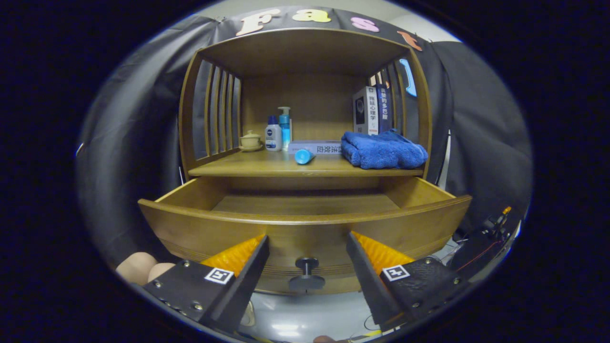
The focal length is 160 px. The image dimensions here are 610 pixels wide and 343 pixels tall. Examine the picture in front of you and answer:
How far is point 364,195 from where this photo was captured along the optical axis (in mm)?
440

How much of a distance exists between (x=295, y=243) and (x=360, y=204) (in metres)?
0.292

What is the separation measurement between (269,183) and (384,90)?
0.497m

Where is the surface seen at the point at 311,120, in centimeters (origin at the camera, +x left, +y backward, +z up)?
(-0.9, -57.9, 26.1)

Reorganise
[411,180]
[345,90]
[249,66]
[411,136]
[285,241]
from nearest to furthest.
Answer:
1. [285,241]
2. [411,180]
3. [249,66]
4. [345,90]
5. [411,136]

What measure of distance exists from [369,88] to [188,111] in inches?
19.91

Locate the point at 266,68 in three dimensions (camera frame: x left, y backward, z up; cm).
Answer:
(16.1, -43.3, 47.5)

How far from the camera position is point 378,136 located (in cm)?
39.2

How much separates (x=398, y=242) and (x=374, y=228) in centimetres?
4.9

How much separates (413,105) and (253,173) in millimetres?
858

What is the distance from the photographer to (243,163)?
1.178ft

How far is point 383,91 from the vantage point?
14.70 inches

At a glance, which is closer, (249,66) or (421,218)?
(421,218)

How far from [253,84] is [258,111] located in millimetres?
149

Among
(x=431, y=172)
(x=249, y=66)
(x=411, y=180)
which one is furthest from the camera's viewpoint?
(x=431, y=172)

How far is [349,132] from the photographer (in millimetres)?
394

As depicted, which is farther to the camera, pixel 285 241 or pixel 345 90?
pixel 345 90

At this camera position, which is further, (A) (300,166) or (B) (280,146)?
(B) (280,146)

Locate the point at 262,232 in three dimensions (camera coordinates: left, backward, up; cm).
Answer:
(4.5, -13.8, -6.0)

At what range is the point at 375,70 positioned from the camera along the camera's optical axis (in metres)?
0.417

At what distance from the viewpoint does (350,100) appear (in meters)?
0.548

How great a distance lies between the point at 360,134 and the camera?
1.258 feet

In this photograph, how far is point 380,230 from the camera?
0.142m
